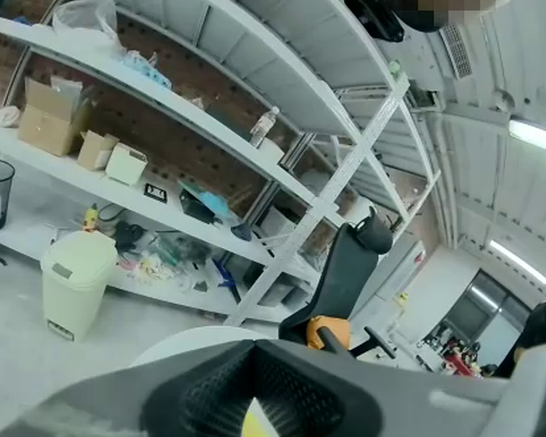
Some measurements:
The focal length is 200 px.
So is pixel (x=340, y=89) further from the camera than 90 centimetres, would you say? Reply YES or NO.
YES
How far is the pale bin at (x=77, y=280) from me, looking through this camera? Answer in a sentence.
Measured from the camera, the pale bin at (x=77, y=280) is 40.6 centimetres away.
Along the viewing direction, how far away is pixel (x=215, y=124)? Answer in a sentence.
Pixel (x=215, y=124) lies at roughly 69.3 centimetres from the camera.
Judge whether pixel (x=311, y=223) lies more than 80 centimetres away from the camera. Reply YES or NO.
YES
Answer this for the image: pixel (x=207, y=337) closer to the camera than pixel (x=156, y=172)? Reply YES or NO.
YES
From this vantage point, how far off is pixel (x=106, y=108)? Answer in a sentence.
Pixel (x=106, y=108) sits 89.4 centimetres from the camera.
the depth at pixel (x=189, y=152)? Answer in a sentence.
From the viewpoint of this photo, pixel (x=189, y=152) is 123.0 centimetres away.
